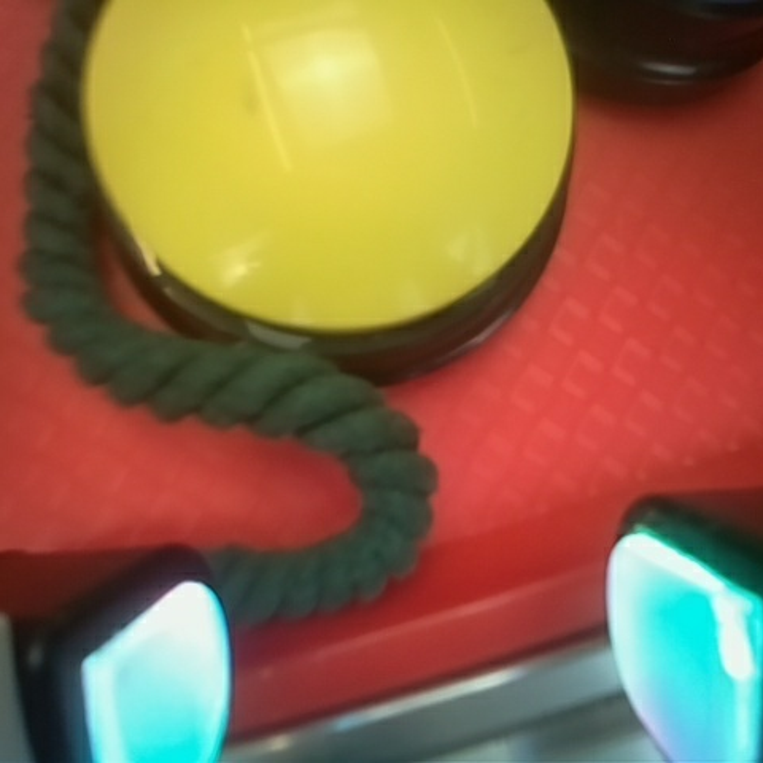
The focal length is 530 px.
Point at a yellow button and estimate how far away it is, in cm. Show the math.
Pixel: (333, 166)
Edge pixels: (96, 166), (566, 166)
Apparent size = 566 − 96 = 470 px
Real size ≈ 6.6 cm
Distance from the camera = focal length × real size / apparent size = 530 × 6.6 / 470 = 7.4 cm
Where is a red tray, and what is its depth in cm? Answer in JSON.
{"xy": [739, 321], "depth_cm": 11.6}
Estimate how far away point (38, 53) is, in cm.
10.0
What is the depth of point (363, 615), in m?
0.094
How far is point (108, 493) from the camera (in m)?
0.099
